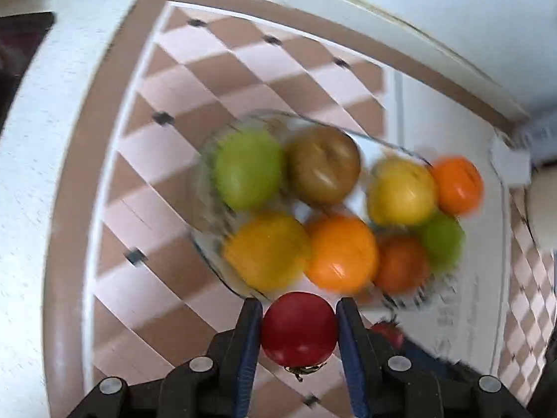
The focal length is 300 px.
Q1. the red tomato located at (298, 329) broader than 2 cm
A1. Yes

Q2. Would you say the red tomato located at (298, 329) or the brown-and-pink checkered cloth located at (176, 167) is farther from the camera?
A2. The brown-and-pink checkered cloth

